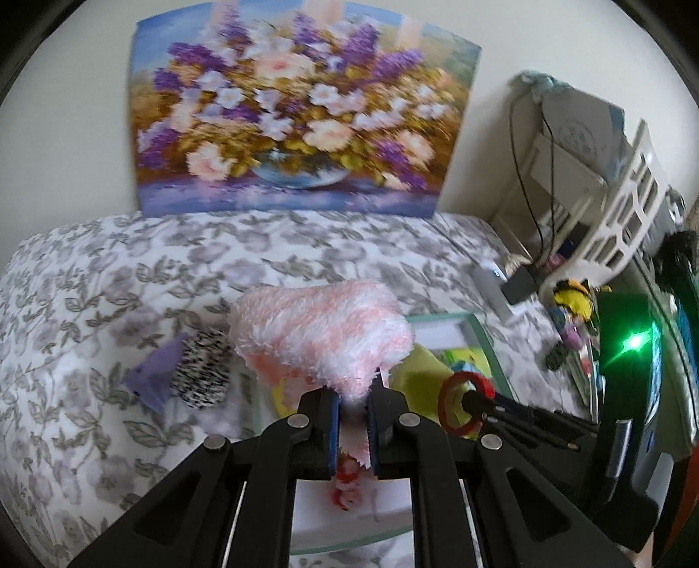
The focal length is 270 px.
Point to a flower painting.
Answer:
[302, 118]

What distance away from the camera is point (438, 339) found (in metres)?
0.34

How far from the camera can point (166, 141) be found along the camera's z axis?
31.0 cm

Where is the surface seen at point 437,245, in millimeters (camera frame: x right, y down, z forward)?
(169, -102, 478)

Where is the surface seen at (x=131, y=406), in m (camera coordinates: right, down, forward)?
(-0.240, 0.118, 0.206)

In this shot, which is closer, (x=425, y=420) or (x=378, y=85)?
(x=425, y=420)

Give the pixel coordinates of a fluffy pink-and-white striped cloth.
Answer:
(323, 332)

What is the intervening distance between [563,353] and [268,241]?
1.742 feet

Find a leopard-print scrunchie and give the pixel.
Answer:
(203,372)

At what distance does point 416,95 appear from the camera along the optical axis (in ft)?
1.13

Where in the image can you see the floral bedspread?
[87,306]

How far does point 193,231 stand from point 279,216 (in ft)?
0.50

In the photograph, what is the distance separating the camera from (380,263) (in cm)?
41.2

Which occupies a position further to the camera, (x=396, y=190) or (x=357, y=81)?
(x=396, y=190)

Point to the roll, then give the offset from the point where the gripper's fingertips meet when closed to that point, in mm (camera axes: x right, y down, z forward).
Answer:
(463,404), offset (91, 47, 55)

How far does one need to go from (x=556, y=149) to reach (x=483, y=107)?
200 mm

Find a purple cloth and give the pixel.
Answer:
(153,376)

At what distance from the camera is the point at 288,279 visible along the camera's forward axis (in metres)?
0.36

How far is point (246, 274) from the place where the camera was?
335 millimetres

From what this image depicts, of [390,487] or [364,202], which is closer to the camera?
[390,487]

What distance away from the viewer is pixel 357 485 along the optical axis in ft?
0.63

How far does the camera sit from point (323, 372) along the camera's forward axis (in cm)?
9.8

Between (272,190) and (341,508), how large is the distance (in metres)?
0.47
